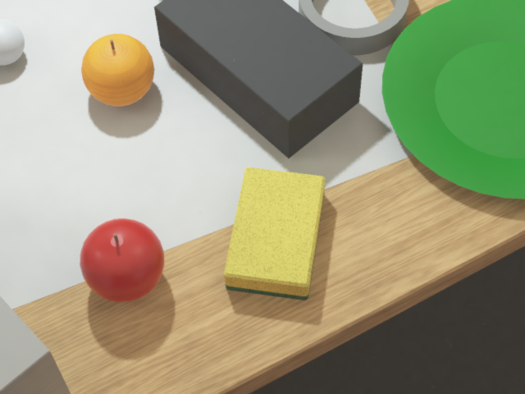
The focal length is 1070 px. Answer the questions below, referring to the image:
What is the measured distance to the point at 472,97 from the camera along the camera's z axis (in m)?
0.904

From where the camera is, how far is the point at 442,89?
0.909m

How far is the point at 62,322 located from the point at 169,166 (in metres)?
0.159

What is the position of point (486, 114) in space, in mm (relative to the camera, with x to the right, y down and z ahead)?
(188, -69, 895)

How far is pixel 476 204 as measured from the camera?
85.5cm

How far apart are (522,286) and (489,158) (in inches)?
25.94

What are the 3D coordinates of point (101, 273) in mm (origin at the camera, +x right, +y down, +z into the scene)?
(-117, 56, 774)

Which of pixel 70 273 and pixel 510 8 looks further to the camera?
pixel 510 8

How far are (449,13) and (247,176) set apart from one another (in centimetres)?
24.8

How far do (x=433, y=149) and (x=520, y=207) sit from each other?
0.083 m

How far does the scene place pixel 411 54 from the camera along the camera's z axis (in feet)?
3.014

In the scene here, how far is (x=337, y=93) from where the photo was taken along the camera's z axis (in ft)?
2.841

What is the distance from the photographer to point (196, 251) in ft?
2.749

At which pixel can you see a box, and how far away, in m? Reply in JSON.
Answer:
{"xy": [263, 65], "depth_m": 0.864}

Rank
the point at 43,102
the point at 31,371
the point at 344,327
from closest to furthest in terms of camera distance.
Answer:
the point at 31,371 → the point at 344,327 → the point at 43,102

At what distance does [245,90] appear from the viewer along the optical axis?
2.825ft

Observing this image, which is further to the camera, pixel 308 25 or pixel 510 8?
pixel 510 8

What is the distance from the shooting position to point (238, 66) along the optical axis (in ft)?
2.832
